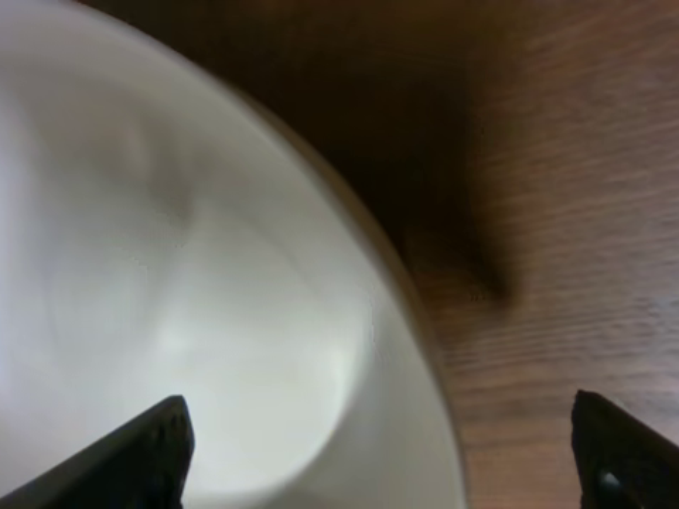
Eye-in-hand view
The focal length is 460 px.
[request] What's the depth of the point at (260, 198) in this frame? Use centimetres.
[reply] 13.2 centimetres
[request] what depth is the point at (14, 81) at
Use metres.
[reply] 0.149 metres
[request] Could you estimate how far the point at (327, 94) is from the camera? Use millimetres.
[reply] 117 millimetres
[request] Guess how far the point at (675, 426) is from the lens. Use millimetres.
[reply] 111 millimetres
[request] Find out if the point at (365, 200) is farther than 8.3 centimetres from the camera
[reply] yes
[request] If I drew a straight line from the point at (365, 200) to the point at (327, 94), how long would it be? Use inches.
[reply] 1.1 inches
